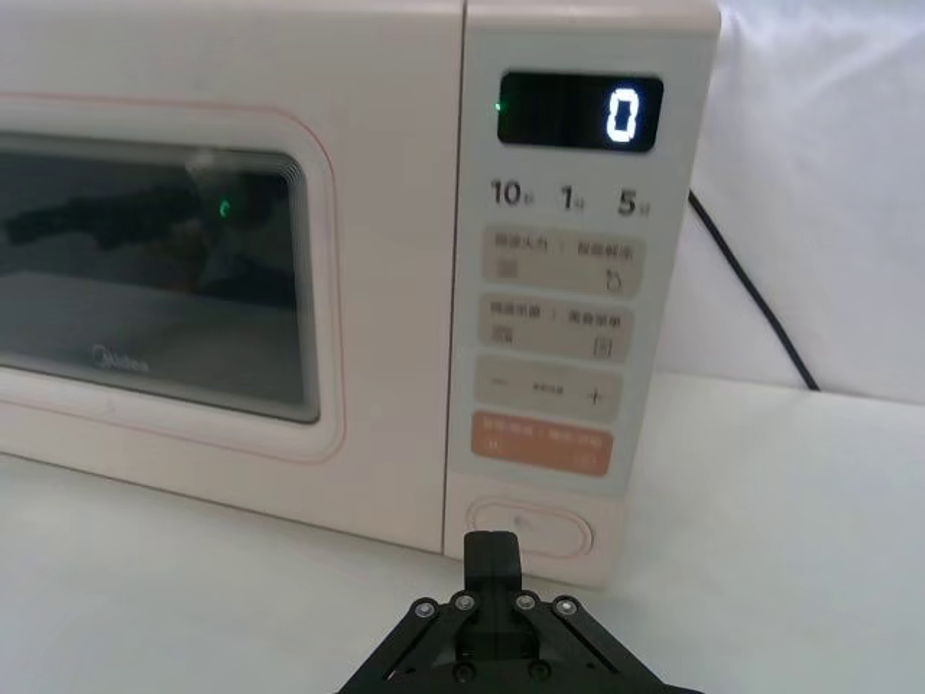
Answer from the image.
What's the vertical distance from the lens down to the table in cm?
22.3cm.
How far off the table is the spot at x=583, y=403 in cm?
11.0cm.
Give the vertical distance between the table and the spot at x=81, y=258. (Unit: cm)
14.2cm.
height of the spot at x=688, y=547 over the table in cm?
0.0cm.
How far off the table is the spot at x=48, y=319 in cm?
10.6cm.
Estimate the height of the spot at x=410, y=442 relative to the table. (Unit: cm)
7.6cm.
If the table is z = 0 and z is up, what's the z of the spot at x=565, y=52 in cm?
23.4cm.
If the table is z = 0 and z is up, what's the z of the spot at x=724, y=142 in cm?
19.1cm.
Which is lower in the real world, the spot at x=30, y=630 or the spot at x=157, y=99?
The spot at x=30, y=630.
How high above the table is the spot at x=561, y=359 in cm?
12.8cm.
